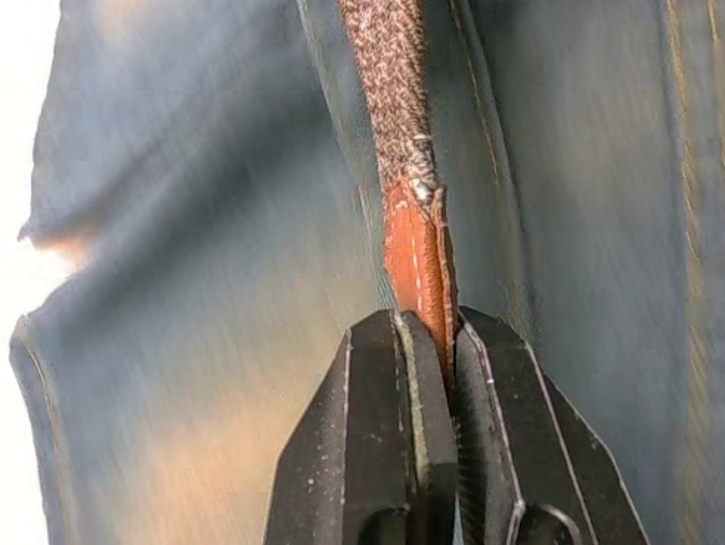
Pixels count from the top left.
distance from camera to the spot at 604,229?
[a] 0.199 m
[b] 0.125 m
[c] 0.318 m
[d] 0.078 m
[b] 0.125 m
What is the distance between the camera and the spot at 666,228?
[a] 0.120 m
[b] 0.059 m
[a] 0.120 m
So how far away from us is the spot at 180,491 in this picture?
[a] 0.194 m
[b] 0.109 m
[a] 0.194 m
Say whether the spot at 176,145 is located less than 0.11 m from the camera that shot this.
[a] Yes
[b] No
[b] No
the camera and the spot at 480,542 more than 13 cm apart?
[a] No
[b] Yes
[a] No
